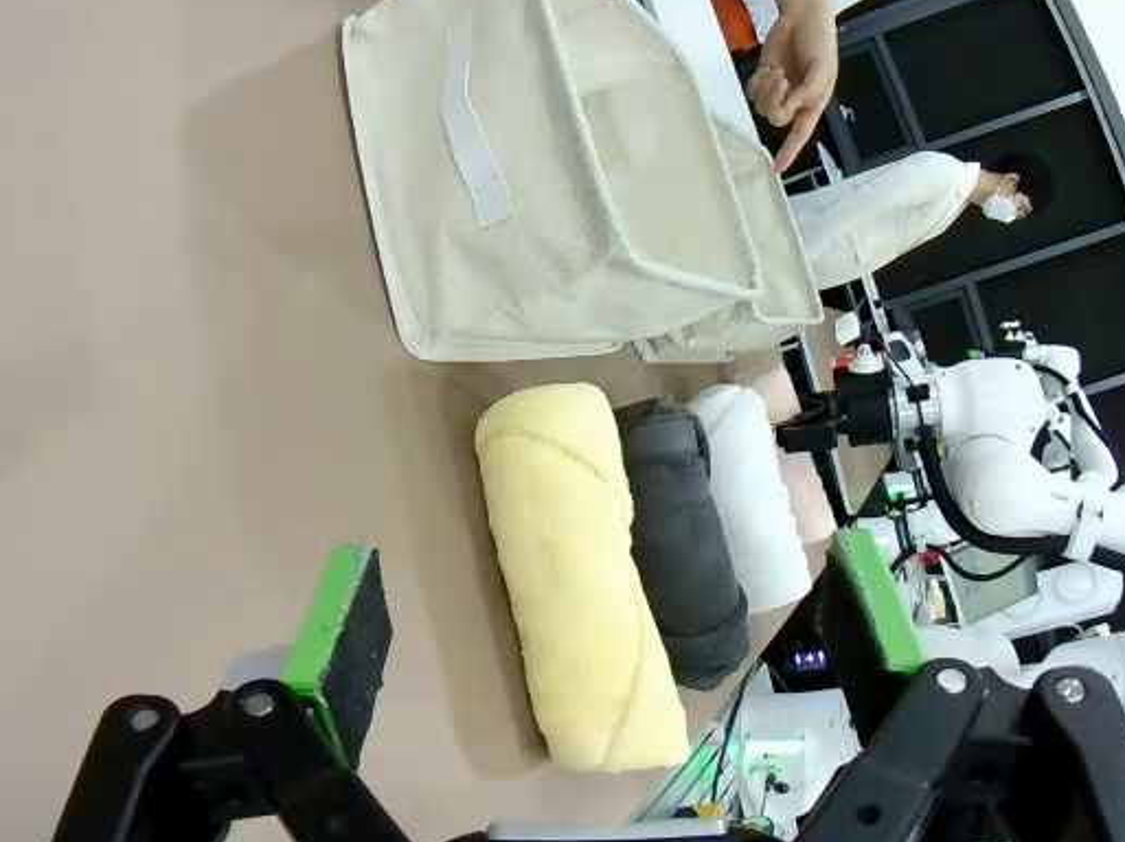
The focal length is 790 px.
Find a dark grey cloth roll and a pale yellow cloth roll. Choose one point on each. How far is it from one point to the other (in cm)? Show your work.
Dark grey cloth roll: at (689, 544), depth ≈ 52.8 cm
Pale yellow cloth roll: at (571, 599), depth ≈ 39.6 cm
Offset across the image ≈ 7.8 cm
Depth offset = 52.8 − 39.6 = 13.2 cm
Total distance = √(offset across the image² + depth offset²) = √(7.8² + 13.2²) = 15.3 cm
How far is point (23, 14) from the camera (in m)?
0.246
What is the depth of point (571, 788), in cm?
41.7
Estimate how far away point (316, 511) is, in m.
0.329
